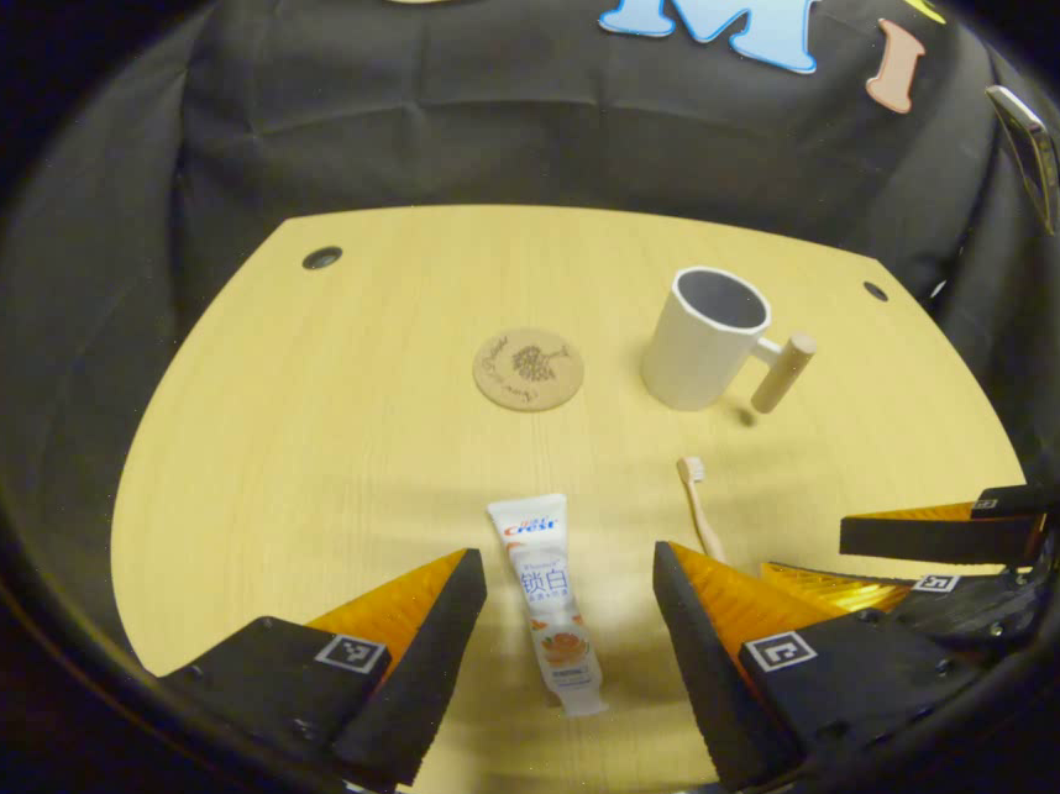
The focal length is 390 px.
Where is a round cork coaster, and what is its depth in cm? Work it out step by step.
Pixel: (529, 361)
Edge pixels: (473, 369), (582, 369)
Size in pixels = 582 − 473 = 109 px
Actual size ≈ 8.9 cm
Depth = focal length × actual size ÷ size in pixels = 390 × 8.9 ÷ 109 = 31.8 cm
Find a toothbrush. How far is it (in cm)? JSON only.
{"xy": [688, 466], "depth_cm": 27.0}
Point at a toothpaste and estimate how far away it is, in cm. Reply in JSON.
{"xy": [529, 518], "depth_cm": 22.8}
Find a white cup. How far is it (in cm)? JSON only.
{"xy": [699, 330], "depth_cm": 25.4}
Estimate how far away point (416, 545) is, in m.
0.216
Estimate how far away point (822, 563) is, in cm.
22.0
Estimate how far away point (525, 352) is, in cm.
33.2
